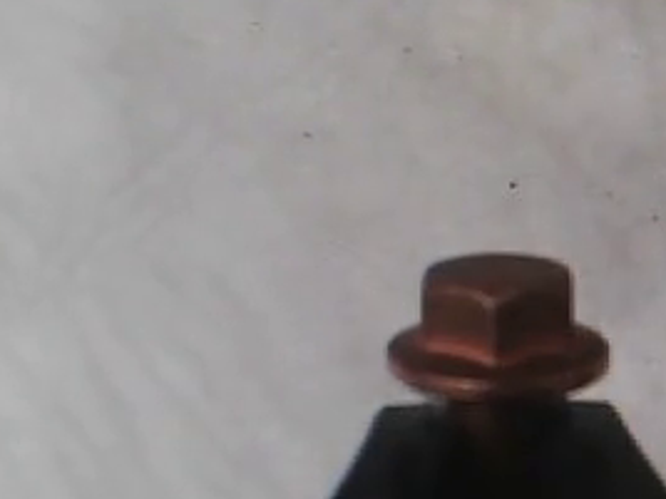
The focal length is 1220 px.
Of the spot at pixel (x=222, y=237) and the bolt located at (x=495, y=331), the one nearer the lens is the bolt located at (x=495, y=331).
Looking through the camera, the spot at pixel (x=441, y=378) is about 10.4 centimeters away.
Of the two, the spot at pixel (x=247, y=361) and the spot at pixel (x=490, y=423), the farther is the spot at pixel (x=247, y=361).
Comparing how far the spot at pixel (x=610, y=465) and the spot at pixel (x=436, y=11) are from the camera, the nearer is the spot at pixel (x=610, y=465).
The camera sees the spot at pixel (x=142, y=100) at a depth of 26.0 centimeters.
From the bolt located at (x=495, y=331) to the spot at pixel (x=247, y=361) it is 15.1 centimeters.
